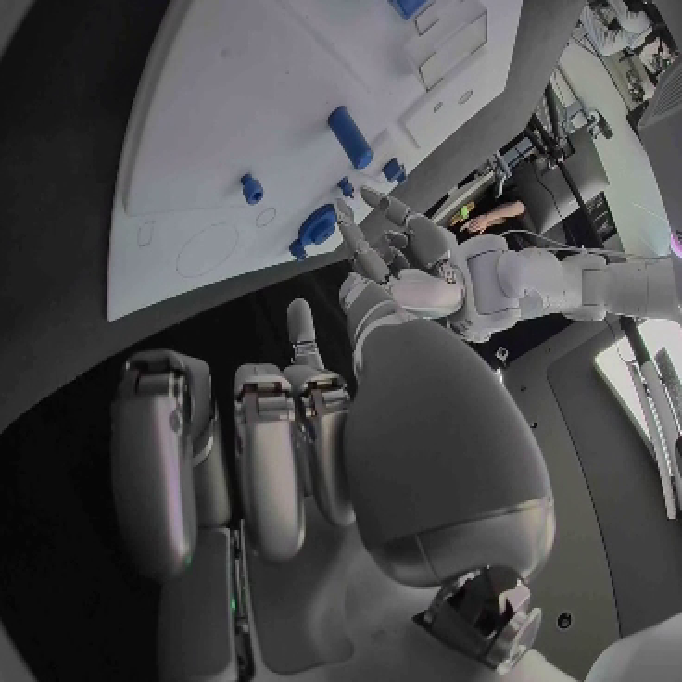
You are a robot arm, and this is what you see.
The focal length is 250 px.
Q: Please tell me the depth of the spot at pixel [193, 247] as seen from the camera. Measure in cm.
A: 18
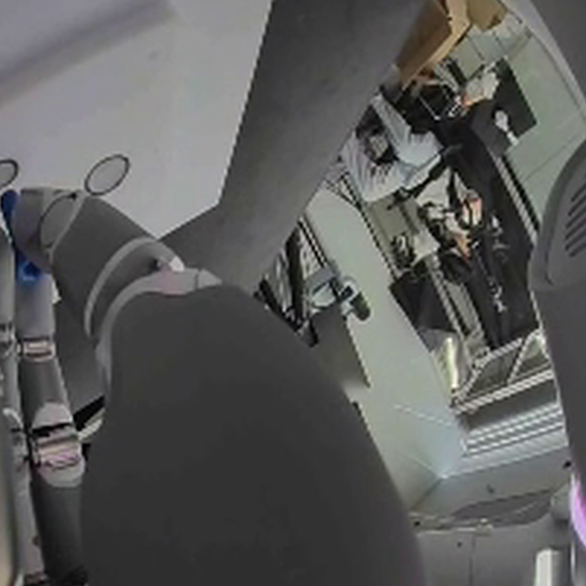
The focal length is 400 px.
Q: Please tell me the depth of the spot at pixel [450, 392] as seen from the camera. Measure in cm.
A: 364
